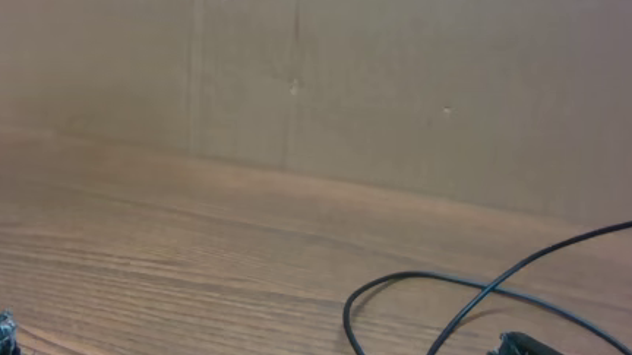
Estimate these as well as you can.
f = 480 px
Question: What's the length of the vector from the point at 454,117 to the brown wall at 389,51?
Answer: 11.0 centimetres

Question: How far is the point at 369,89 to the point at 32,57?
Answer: 51.1 centimetres

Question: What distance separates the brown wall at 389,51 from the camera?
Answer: 57.8 centimetres

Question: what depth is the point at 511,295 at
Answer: 44.1 centimetres

